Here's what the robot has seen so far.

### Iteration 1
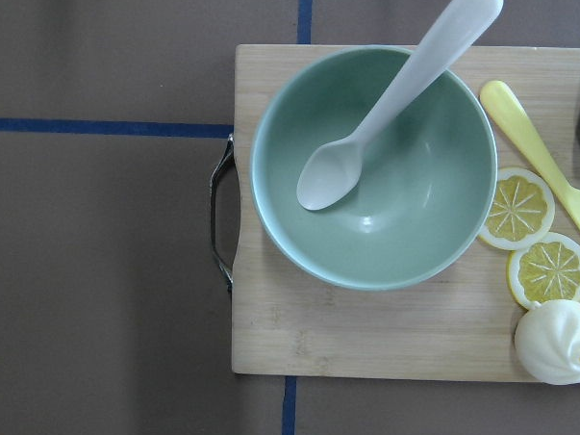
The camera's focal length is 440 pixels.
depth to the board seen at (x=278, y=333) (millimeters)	326

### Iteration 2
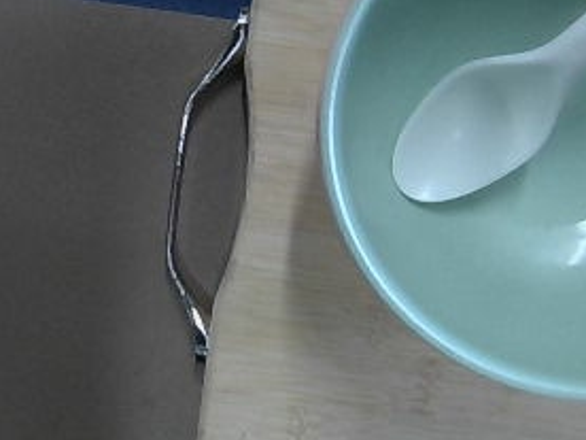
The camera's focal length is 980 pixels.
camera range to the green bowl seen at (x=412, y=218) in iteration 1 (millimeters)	285
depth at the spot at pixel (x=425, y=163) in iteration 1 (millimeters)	283
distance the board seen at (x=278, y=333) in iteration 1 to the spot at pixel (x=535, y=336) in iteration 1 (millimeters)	176
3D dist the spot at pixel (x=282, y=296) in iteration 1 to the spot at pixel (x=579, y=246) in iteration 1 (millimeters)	216
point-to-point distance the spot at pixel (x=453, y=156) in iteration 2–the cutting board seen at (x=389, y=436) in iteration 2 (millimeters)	98
